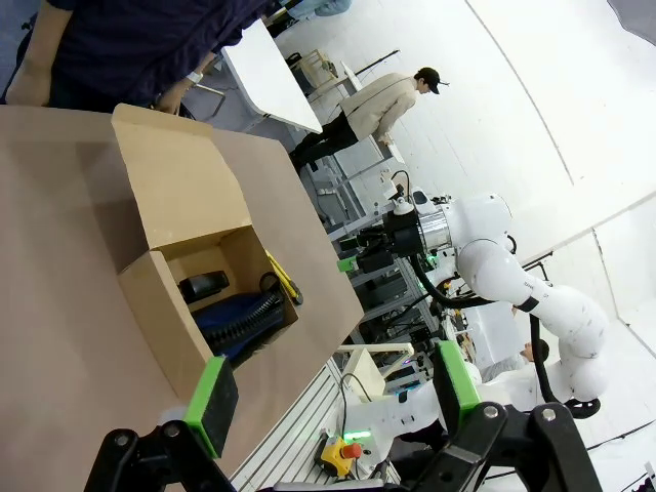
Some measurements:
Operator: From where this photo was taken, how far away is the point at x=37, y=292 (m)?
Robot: 0.323 metres
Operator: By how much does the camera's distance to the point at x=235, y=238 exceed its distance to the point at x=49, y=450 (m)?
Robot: 0.375 metres
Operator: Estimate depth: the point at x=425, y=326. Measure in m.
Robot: 2.530 metres
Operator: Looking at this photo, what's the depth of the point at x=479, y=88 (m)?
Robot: 3.584 metres
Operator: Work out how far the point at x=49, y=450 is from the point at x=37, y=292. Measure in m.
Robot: 0.174 metres
